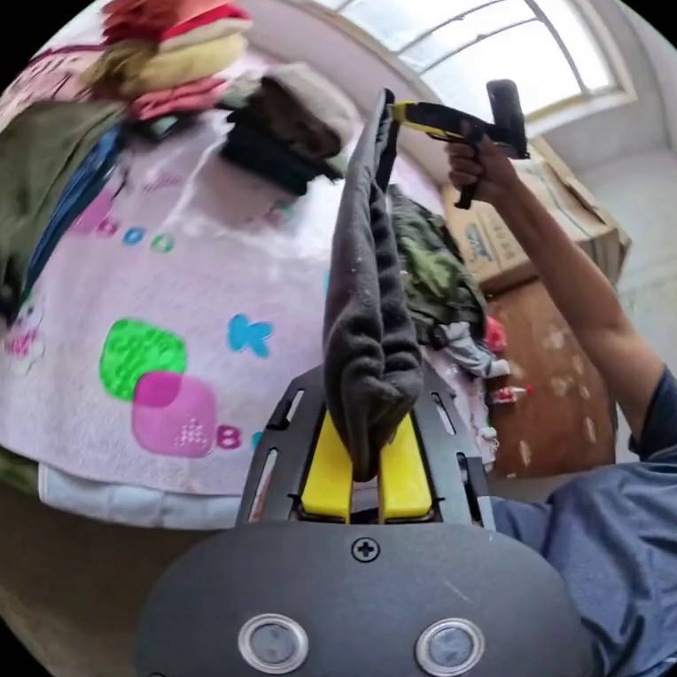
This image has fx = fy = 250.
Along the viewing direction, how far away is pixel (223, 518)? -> 35.5 cm
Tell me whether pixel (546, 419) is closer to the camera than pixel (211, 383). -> no
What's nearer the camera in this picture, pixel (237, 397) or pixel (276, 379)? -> pixel (237, 397)
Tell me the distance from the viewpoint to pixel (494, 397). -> 126.8 cm
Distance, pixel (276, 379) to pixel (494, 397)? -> 131.1 cm
